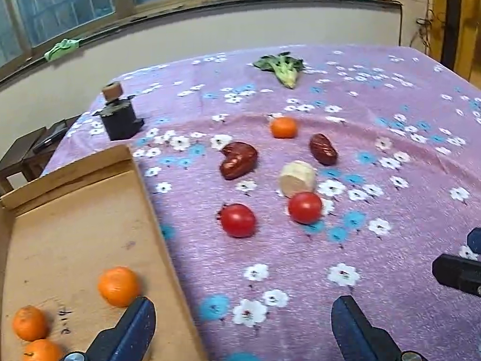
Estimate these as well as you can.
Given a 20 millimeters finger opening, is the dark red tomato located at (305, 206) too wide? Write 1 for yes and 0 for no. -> 1
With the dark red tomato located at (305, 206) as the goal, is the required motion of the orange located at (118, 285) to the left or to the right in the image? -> right
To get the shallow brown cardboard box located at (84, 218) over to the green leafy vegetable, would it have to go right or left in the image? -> right
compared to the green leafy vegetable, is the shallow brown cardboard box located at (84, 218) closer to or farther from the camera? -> closer
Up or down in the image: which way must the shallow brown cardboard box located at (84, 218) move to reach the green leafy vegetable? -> up
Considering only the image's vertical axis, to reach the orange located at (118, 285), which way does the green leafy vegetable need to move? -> down
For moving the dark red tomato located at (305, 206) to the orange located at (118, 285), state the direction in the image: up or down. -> down
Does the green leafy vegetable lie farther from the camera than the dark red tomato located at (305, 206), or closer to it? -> farther
